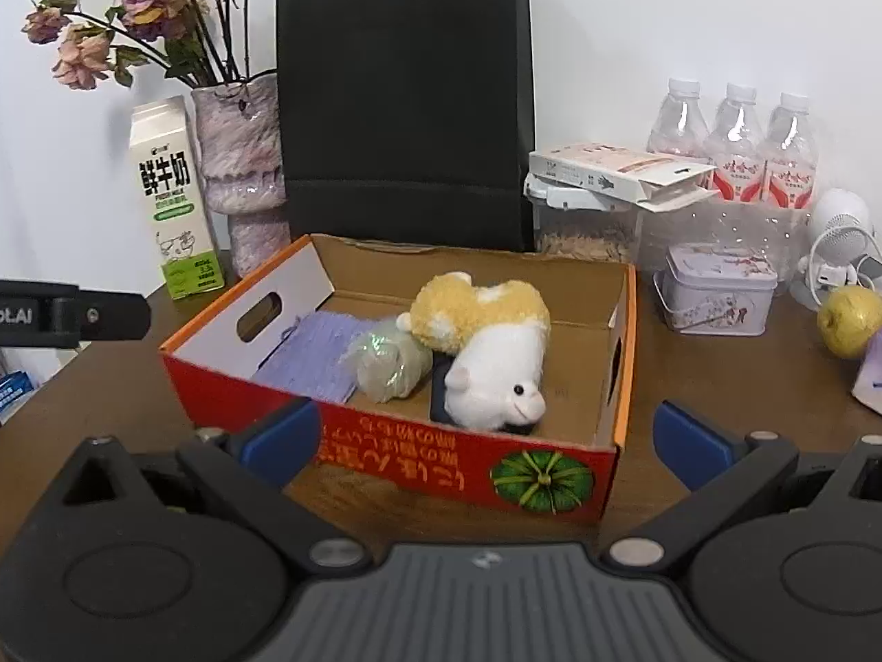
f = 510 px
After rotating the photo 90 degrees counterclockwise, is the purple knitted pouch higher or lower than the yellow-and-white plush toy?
lower

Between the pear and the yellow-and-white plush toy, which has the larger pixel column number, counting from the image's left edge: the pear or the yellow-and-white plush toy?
the pear

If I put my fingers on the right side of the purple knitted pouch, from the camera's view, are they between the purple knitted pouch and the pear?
yes

